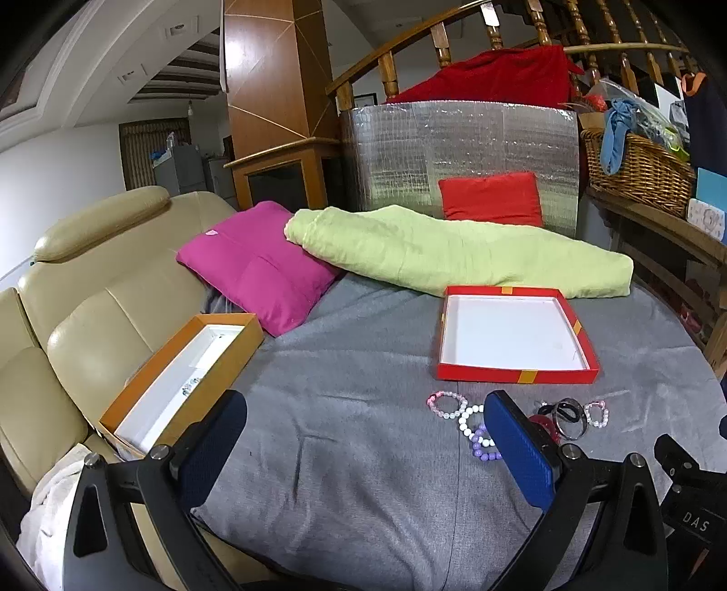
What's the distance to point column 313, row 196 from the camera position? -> around 99.8 cm
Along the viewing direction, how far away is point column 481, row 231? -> around 76.1 cm
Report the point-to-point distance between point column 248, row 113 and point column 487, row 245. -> around 104.6 cm
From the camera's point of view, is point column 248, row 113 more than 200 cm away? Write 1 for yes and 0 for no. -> 0
